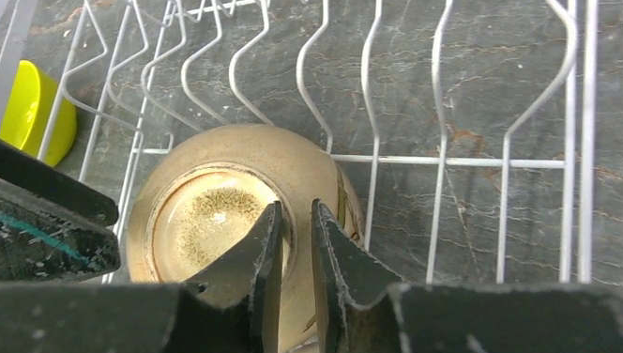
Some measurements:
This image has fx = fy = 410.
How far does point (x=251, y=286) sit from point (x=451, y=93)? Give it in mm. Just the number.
182
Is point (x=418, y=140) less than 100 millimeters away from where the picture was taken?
nope
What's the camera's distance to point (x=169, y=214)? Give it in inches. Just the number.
6.6
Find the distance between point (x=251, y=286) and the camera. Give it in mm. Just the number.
76
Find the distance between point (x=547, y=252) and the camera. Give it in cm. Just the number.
18.5
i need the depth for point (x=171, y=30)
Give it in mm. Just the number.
348
